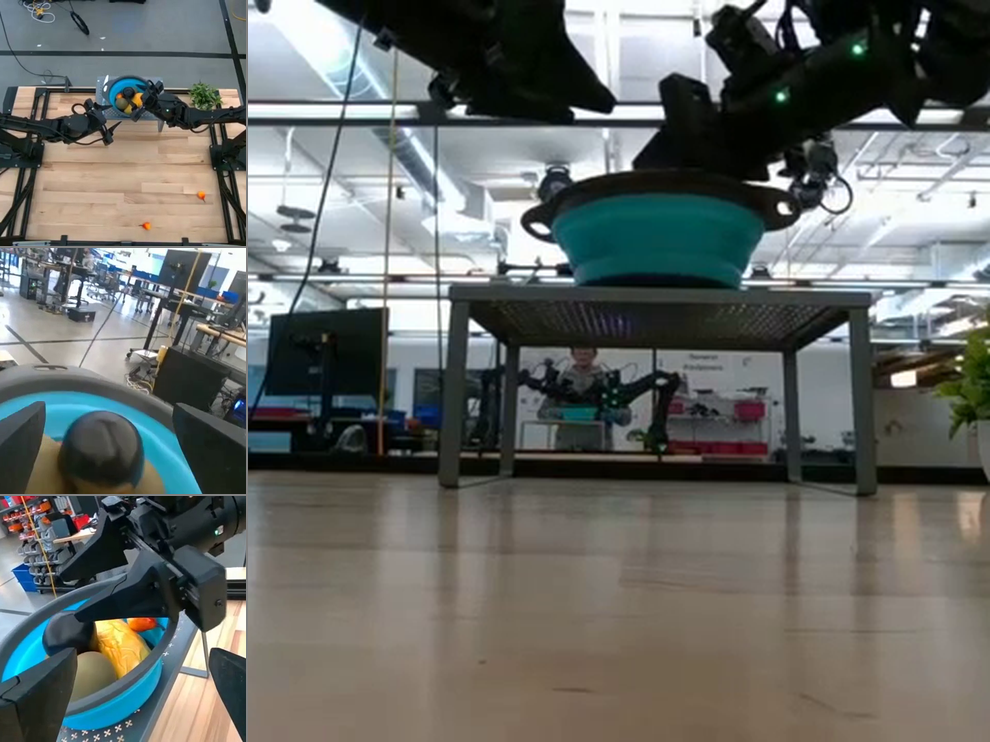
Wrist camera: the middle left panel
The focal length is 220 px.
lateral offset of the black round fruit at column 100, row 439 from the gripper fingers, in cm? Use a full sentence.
The left/right gap between the gripper fingers and the black round fruit at column 100, row 439 measures 0.6 cm left.
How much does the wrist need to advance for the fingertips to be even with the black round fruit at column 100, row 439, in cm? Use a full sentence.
To be level with the black round fruit at column 100, row 439, the gripper must still advance 1.2 cm.
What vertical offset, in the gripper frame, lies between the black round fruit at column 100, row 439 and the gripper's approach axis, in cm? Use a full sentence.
In the gripper's frame, the black round fruit at column 100, row 439 sits relative to its pointing line, up or down, at 2.6 cm down.
